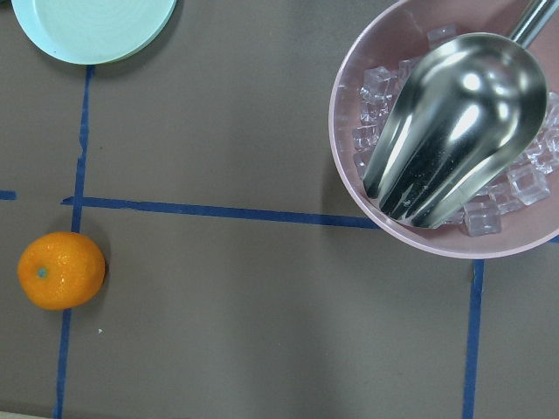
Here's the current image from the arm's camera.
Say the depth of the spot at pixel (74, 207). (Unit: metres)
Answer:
0.426
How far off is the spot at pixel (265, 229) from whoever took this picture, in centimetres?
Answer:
40.1
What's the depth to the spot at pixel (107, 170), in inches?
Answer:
16.7
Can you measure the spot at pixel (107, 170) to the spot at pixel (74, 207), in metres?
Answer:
0.053
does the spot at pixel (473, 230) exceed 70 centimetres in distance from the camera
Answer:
No
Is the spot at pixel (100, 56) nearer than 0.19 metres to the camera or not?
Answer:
No
